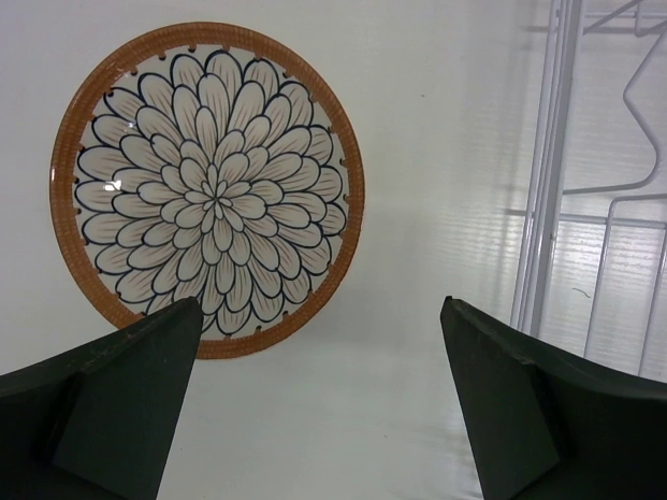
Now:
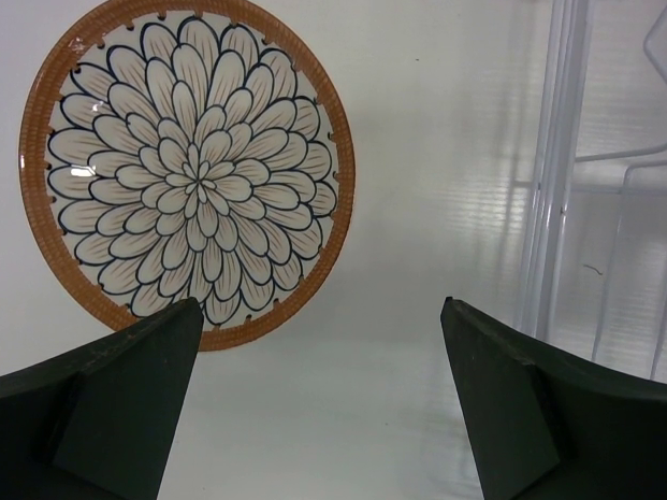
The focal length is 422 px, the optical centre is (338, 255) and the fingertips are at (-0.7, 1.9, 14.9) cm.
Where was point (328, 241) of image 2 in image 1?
[337, 258]
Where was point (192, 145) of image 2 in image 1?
[212, 165]
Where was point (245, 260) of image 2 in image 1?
[256, 274]
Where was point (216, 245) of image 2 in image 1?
[229, 259]
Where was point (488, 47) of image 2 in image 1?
[487, 87]
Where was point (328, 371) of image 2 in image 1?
[331, 383]
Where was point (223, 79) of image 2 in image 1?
[244, 106]
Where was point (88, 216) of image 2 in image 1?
[109, 228]
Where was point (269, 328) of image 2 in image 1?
[278, 338]
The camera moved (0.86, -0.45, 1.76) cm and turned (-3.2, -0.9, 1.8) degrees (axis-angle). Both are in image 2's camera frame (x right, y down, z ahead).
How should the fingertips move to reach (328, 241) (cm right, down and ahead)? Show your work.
In image 1: (337, 258)
Lens distortion: small
Without the rotation = (337, 258) rotated by (3.2, 0.9, -1.8) degrees = (343, 234)
Disparity in x = 343 - 328 = 15 px
Pixels from centre = 343 - 338 = 5 px
Depth = (focal length * move right - pixels from centre * move ahead) / disparity = (422 * 0.86 - 5 * 1.76) / 15 = (362.92 - 8.8) / 15 = 354.12 / 15 = 23.6 cm
Right of the camera = (x - centre x) * depth / focal length = (328 - 338) * 23.6 / 422 = -0.6 cm
Down from the camera = (y - centre y) * depth / focal length = (241 - 255) * 23.6 / 422 = -0.8 cm
From the fingertips = (right, down, depth) - fingertips = (-0.6, -0.8, 23.6) - (-0.7, 1.9, 14.9) = (0.1, -2.7, 8.7) cm
Is that point where the fingertips would close? no
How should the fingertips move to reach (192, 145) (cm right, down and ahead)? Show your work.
In image 1: (212, 165)
Lens distortion: small
Without the rotation = (212, 165) rotated by (3.2, 0.9, -1.8) degrees = (214, 144)
Disparity in x = 214 - 192 = 22 px
Pixels from centre = 214 - 338 = -124 px
Depth = (focal length * move right - pixels from centre * move ahead) / disparity = (422 * 0.86 - (-124) * 1.76) / 22 = (362.92 - (-218.24)) / 22 = 581.16 / 22 = 26.4 cm
Right of the camera = (x - centre x) * depth / focal length = (192 - 338) * 26.4 / 422 = -9.1 cm
Down from the camera = (y - centre y) * depth / focal length = (145 - 255) * 26.4 / 422 = -6.9 cm
From the fingertips = (right, down, depth) - fingertips = (-9.1, -6.9, 26.4) - (-0.7, 1.9, 14.9) = (-8.4, -8.8, 11.5) cm
Is that point where the fingertips would close? no
